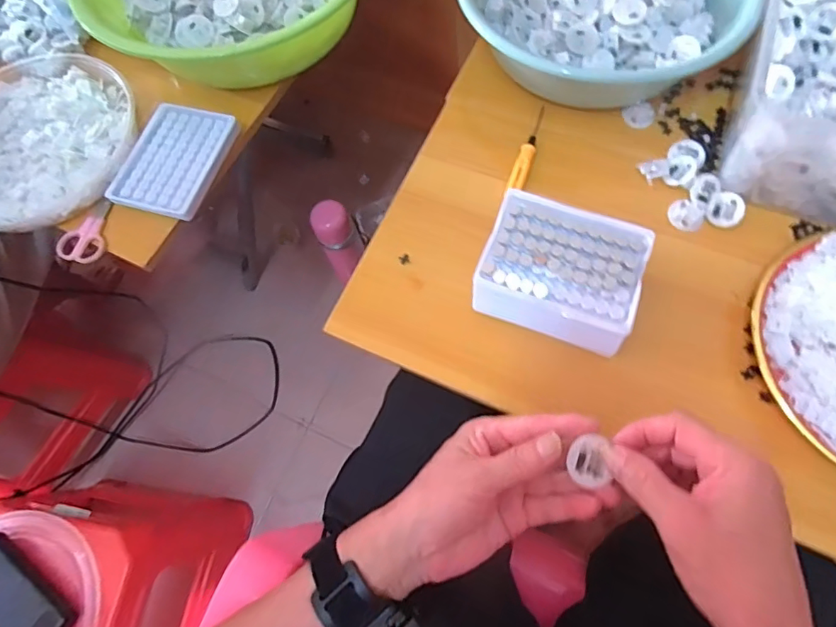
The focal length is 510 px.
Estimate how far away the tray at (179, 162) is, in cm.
55.1
